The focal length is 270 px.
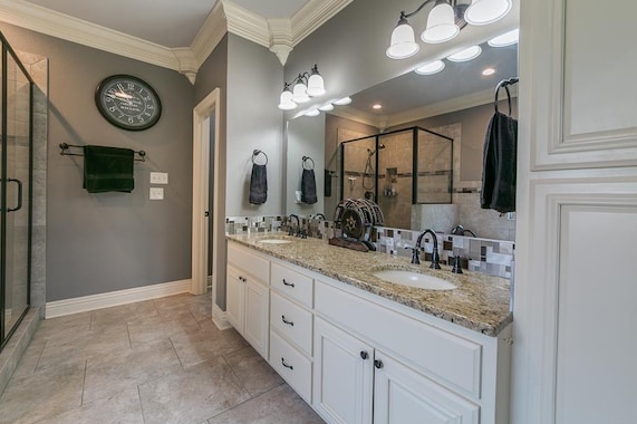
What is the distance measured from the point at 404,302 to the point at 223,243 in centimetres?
188

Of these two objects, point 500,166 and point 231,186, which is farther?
point 231,186

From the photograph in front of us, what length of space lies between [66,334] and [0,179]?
132 cm

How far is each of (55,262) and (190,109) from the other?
2.04 m

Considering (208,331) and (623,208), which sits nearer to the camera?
(623,208)

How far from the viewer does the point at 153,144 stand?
2.99 m

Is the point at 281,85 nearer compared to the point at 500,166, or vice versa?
the point at 500,166

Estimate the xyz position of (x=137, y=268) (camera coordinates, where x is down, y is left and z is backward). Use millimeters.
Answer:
(609, 1975, -3004)

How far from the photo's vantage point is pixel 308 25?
2.25 meters

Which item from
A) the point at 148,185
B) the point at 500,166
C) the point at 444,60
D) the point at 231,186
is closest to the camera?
the point at 500,166

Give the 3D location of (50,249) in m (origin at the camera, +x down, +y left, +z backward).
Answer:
(0.34, 2.51, -2.58)

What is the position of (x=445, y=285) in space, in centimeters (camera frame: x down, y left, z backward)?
(32, -56, -120)

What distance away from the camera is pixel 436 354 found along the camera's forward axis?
2.89 feet

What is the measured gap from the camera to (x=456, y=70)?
1.37m

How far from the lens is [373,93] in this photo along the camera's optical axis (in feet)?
5.88

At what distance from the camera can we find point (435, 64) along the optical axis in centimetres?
144

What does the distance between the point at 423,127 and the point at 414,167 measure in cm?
23

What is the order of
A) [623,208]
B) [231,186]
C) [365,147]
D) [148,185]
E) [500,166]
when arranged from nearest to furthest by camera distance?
[623,208], [500,166], [365,147], [231,186], [148,185]

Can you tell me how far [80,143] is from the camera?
265cm

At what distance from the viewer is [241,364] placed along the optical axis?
6.36 ft

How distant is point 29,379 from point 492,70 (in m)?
3.16

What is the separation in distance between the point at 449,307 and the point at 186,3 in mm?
2875

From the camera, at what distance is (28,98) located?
2320mm
